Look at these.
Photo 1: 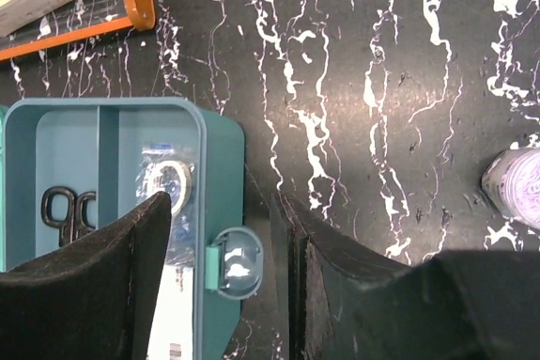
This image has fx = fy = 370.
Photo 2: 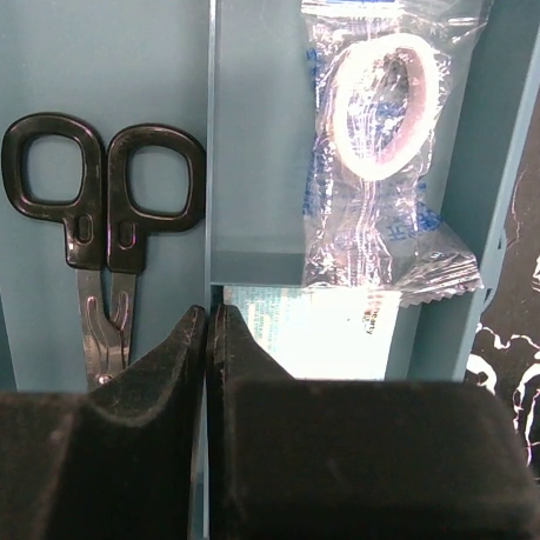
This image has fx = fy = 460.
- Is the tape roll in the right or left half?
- Right
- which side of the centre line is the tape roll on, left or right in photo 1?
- Left
